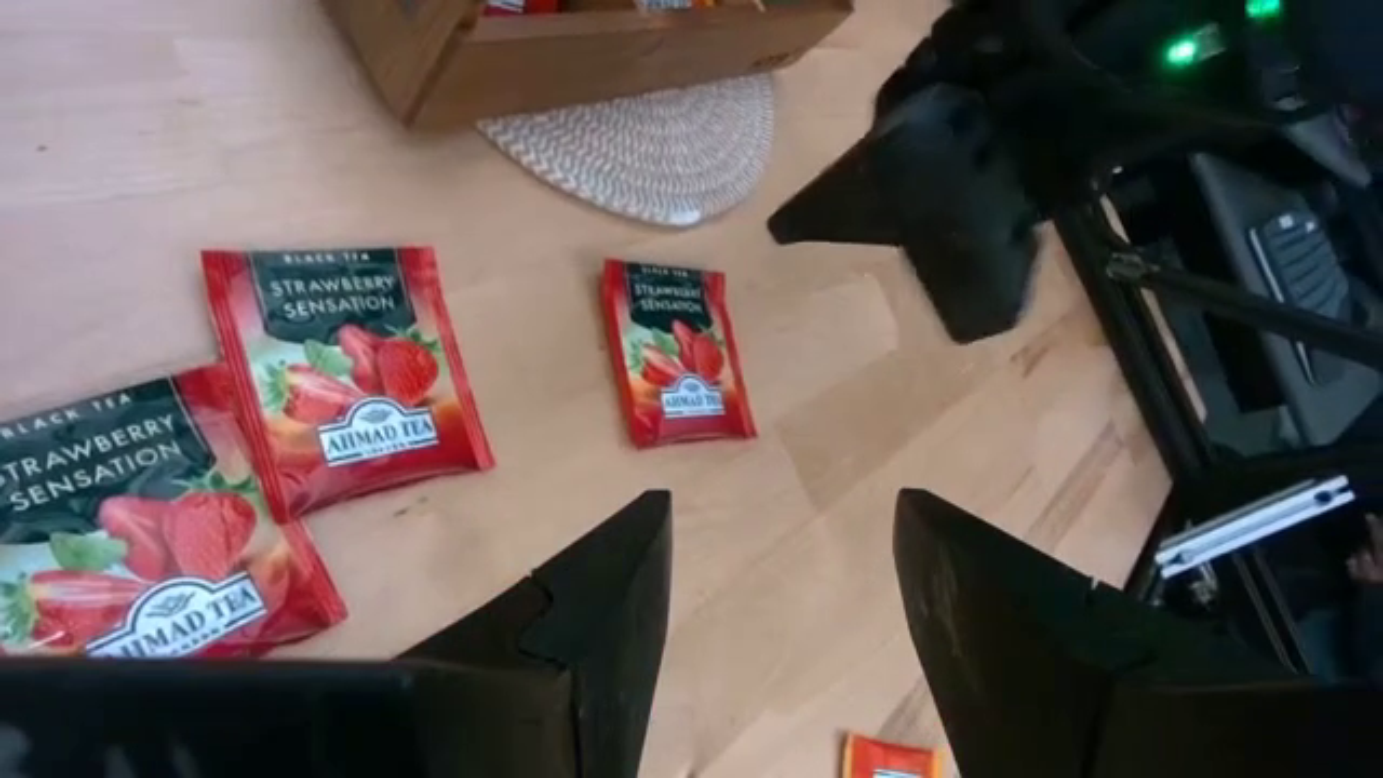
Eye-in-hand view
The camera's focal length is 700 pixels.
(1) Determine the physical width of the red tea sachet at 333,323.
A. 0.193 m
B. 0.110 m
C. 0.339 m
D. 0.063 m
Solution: D
